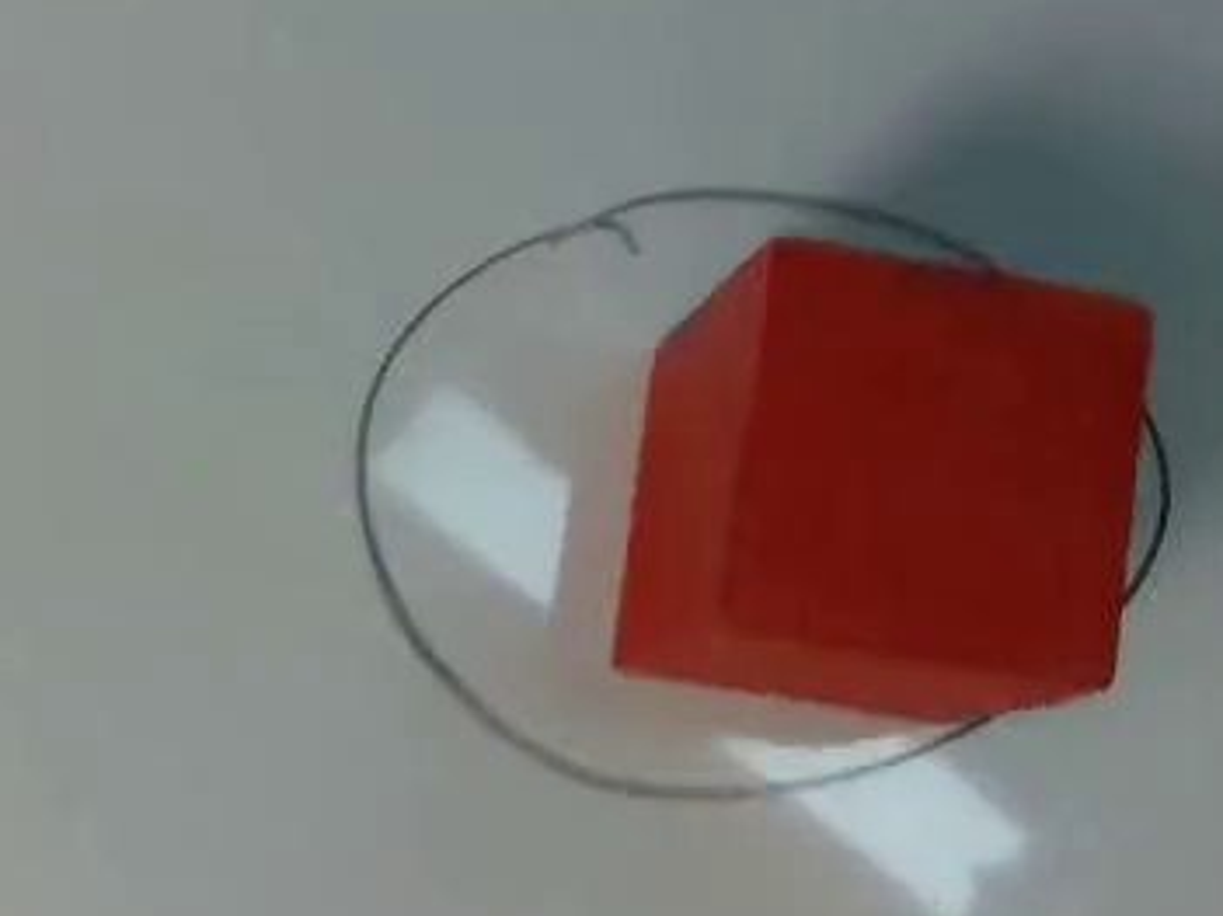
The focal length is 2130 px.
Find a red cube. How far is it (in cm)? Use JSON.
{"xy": [883, 513], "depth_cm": 25.6}
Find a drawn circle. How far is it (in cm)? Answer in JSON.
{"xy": [611, 224], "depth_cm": 31.8}
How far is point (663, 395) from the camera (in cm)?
30.2
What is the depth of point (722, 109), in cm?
32.3
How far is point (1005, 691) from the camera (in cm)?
26.4
